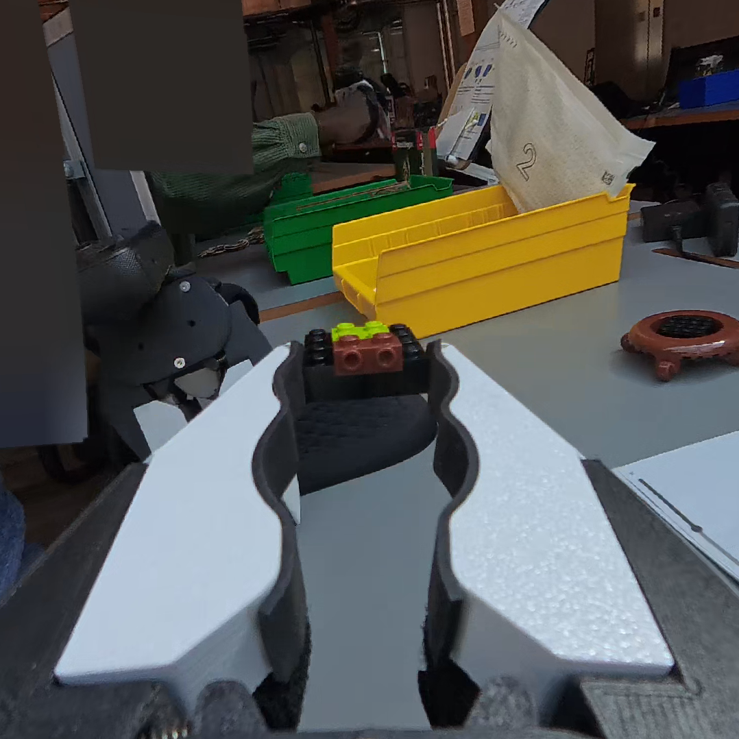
Not the pixel distance, the real one: how far is the partly built block at (363, 352) from the spot at pixel (281, 437)? Answer in a sentence.
Answer:
From the partly built block at (363, 352) to the spot at pixel (281, 437) it is 36 millimetres.
Not the pixel distance, the real one: how far is the spot at pixel (376, 241) from the spot at pixel (688, 95)? Answer in a sentence.
Answer:
From the spot at pixel (376, 241) to the spot at pixel (688, 95) it is 2227 millimetres.
Not the pixel distance, the real one: how far is the spot at pixel (162, 198) from the spot at pixel (23, 601)? Answer in a sentence.
Answer:
From the spot at pixel (162, 198) to the spot at pixel (23, 601) it is 1141 millimetres.
Not the pixel distance, the real one: how far is the spot at pixel (81, 720) from the spot at pixel (256, 526)? Answer in a sentence.
Answer:
From the spot at pixel (81, 720) to the spot at pixel (256, 526) it is 30 millimetres.
Which is at a greater distance from the camera, the spot at pixel (376, 241) or the partly built block at (363, 352)? Answer in a sentence.
Answer:
Checking the spot at pixel (376, 241) against the partly built block at (363, 352), the farther from the camera turns out to be the spot at pixel (376, 241).
How far is the spot at pixel (162, 198) from me, looking through this camera? Answer in a sentence.
Answer:
From the viewpoint of this photo, the spot at pixel (162, 198) is 1091 millimetres away.
Depth reading at the spot at pixel (23, 601)? Answer in a sentence.
Answer:
From where the picture was taken, the spot at pixel (23, 601) is about 70 millimetres away.
What's the difference between how far the spot at pixel (688, 95) is and how far the spot at pixel (281, 437) is from the camera? Answer in a sentence.
Answer:
Seen from the camera, the spot at pixel (688, 95) lies further off than the spot at pixel (281, 437) by about 2176 millimetres.
